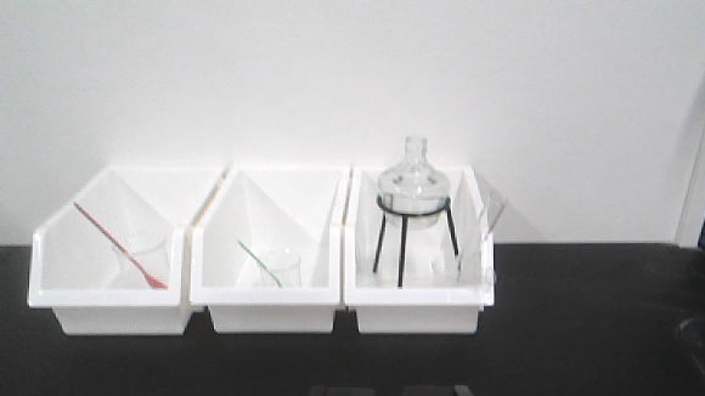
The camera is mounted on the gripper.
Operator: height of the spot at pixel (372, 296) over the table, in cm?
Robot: 5.9
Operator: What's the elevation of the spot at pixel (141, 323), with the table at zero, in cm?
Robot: 1.6
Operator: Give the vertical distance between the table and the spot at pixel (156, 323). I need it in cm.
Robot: 1.5
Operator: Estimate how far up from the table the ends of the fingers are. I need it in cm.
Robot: 30.3
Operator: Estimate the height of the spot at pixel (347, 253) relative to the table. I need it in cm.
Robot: 9.3
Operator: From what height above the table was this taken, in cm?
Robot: 39.0
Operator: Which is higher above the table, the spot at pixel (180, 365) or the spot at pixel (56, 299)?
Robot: spot at pixel (56, 299)
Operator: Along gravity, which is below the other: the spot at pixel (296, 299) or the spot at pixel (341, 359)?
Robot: spot at pixel (341, 359)
